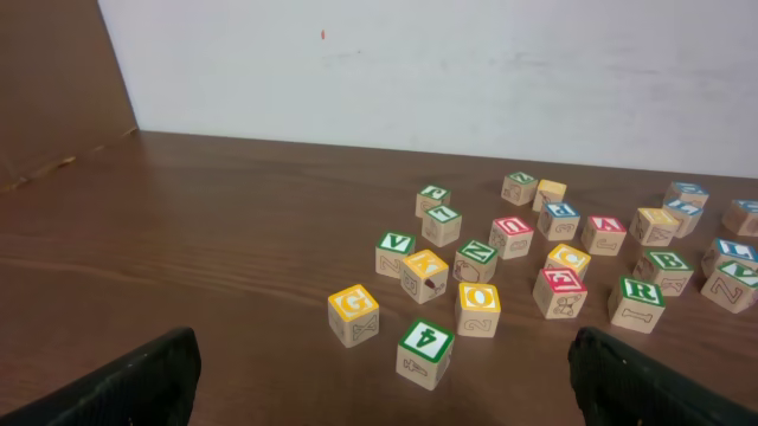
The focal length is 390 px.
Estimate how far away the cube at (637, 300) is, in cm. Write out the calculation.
Physical size: about 3.9 cm
Endpoints: (630, 328), (642, 282)
Size in the image = sqrt((642 - 630)^2 + (328 - 282)^2) = 48 px
Depth = focal length * physical size / size in the image = 390 * 3.9 / 48 = 31.7 cm
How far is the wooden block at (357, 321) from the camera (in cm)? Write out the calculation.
Physical size: about 4.0 cm
Endpoints: (342, 291), (366, 339)
Size in the image = sqrt((366 - 342)^2 + (339 - 291)^2) = 54 px
Depth = focal length * physical size / size in the image = 390 * 4.0 / 54 = 28.9 cm
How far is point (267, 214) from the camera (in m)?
0.449
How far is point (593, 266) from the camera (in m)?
0.378
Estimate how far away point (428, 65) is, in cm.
55.3
